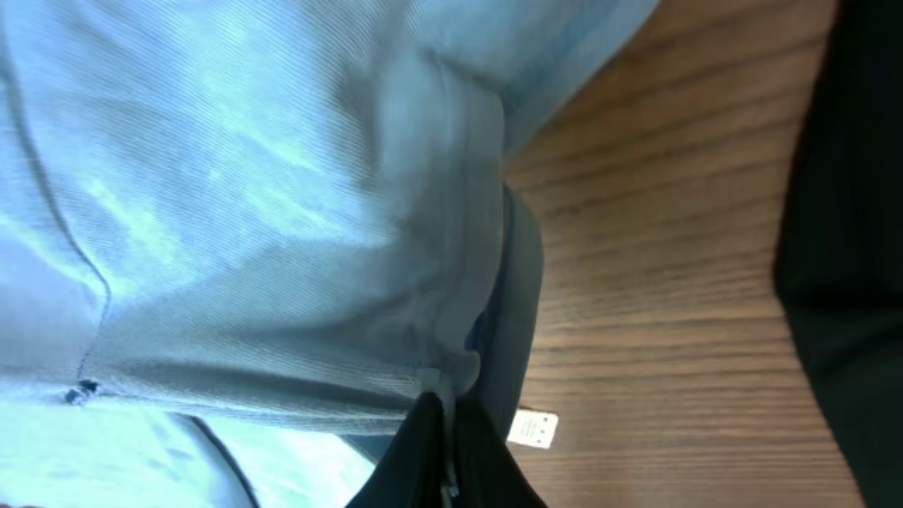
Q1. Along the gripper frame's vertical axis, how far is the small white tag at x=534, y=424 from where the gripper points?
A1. down by 8.9cm

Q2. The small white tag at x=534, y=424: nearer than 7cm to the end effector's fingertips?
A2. no

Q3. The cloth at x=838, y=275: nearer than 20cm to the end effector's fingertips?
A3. yes

